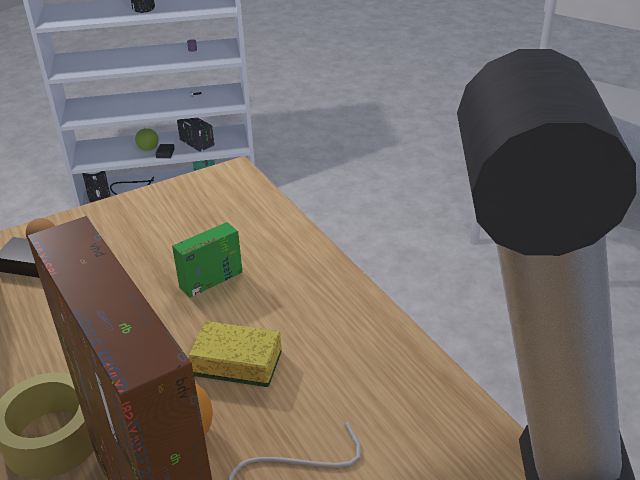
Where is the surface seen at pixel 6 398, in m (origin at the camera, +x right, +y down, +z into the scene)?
(-0.334, 0.169, 0.817)

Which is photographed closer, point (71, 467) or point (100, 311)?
point (100, 311)

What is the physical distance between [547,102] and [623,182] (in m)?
0.06

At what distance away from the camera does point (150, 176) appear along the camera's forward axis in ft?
9.39

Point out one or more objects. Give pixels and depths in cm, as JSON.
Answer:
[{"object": "sponge", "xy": [236, 353], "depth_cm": 88.2}, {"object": "box", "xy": [207, 259], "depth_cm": 100.1}]

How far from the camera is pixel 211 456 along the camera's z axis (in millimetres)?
809

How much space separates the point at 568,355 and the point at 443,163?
243.8cm

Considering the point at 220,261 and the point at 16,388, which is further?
the point at 220,261

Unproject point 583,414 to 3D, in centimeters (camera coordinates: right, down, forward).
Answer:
(19.0, 12.6, 55.4)

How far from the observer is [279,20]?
4139 mm

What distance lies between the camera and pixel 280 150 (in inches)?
118.87

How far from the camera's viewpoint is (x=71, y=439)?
0.78 metres

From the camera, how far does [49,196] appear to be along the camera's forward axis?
2792mm

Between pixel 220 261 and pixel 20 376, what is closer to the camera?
pixel 20 376

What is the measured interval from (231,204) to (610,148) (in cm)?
83.6

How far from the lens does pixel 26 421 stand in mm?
845

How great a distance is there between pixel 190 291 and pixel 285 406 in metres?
0.23

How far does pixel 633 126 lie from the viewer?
0.48 meters
